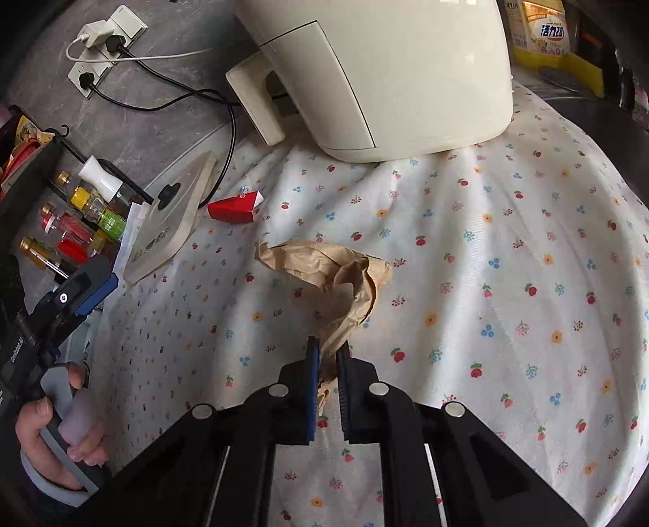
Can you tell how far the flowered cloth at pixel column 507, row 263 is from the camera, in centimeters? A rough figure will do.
12cm
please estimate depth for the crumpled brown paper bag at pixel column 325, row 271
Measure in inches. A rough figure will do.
5in
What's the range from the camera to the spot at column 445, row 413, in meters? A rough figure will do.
0.06m
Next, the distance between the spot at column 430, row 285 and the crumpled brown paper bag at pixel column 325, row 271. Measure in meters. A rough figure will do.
0.06m
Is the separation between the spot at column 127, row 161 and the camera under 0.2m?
no
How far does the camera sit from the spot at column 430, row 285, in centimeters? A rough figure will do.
13cm
